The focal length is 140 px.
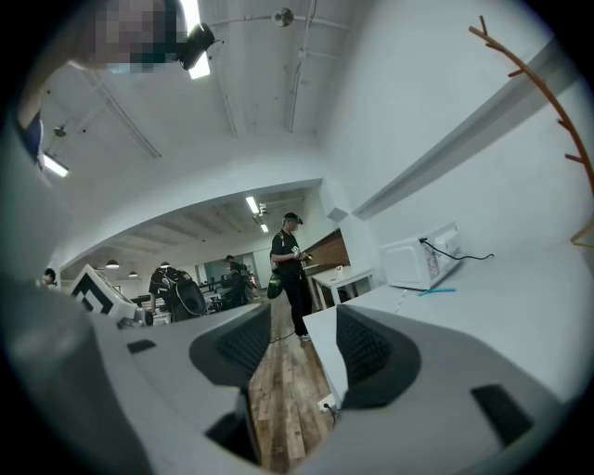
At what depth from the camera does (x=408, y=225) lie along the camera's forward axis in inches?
43.16

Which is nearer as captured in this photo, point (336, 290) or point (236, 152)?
point (336, 290)

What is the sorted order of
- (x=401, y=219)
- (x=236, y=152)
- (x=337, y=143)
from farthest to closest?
1. (x=236, y=152)
2. (x=337, y=143)
3. (x=401, y=219)

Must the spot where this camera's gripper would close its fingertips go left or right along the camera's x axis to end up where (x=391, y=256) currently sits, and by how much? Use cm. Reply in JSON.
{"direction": "right", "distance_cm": 49.7}

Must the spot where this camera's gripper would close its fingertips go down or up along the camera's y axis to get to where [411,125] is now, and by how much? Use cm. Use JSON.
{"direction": "up", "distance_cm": 82.7}

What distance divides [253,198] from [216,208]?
179.0 centimetres

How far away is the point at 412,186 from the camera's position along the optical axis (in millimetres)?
960

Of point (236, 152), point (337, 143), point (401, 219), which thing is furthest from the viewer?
point (236, 152)

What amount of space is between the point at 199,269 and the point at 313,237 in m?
4.93

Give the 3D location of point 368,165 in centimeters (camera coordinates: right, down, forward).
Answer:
(67.8, -71.9, 124.2)

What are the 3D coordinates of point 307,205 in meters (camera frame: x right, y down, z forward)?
(0.202, -0.892, 3.897)

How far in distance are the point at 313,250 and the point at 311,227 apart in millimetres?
997

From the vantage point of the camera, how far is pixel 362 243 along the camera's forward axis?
1.73 m

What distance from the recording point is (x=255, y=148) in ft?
6.29

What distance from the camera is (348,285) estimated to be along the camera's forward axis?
215.6 centimetres

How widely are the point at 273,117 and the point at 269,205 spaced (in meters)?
2.30

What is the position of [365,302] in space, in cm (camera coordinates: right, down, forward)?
(33.9, 34.7, 65.9)

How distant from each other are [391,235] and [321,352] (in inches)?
54.57

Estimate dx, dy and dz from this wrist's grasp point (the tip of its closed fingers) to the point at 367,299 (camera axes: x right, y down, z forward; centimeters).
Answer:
(37.4, 29.1, 58.9)

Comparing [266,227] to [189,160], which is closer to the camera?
[189,160]

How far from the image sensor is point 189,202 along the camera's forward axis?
1644mm

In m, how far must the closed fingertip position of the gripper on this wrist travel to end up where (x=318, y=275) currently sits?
2.07

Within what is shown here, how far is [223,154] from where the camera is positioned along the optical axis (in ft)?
6.03

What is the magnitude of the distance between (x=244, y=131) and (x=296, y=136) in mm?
862

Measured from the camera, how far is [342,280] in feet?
4.52

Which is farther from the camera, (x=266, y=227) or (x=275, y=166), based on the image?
(x=266, y=227)

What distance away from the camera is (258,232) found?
558.8 cm
